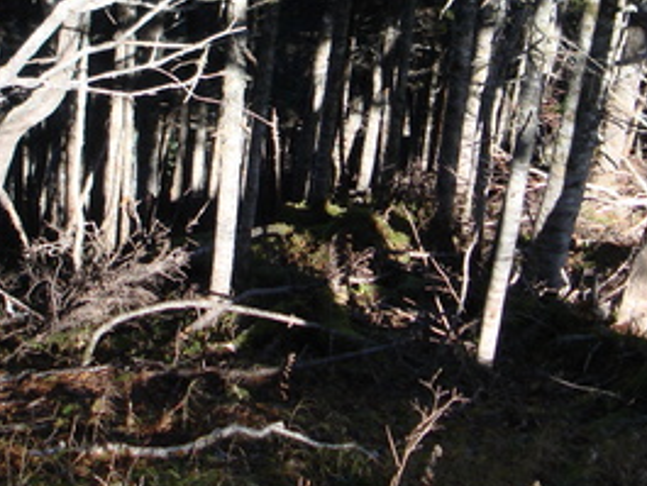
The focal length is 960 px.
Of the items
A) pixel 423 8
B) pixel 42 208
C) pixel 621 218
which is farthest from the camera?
pixel 423 8

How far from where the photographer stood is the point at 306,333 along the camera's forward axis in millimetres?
11257

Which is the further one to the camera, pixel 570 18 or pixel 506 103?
pixel 506 103

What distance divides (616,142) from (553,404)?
8256 millimetres

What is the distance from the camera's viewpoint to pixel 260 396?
9.92m

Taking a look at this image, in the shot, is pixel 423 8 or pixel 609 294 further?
pixel 423 8

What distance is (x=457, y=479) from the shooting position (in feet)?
26.1

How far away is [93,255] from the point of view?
12.1m

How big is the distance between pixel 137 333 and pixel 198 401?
83.7 inches

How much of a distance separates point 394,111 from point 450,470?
526 inches

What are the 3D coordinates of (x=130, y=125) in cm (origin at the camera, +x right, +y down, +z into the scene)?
(-334, -203, 1631)

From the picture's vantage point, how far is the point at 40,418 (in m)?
8.90

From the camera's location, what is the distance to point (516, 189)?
9248 mm

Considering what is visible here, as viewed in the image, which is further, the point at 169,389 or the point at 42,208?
the point at 42,208

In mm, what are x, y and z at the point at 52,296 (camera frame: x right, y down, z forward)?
(-3119, 601, 11049)

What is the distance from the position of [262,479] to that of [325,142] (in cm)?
1027

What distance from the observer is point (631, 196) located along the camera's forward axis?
16.3 m

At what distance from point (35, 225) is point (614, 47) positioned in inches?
616

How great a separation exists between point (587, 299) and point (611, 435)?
3.42 m

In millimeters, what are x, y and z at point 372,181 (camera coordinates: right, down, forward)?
(1096, -1420, 21900)

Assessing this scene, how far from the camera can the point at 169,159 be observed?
3056 cm

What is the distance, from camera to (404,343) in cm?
1090

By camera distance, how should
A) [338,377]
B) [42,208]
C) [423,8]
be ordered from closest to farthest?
1. [338,377]
2. [42,208]
3. [423,8]
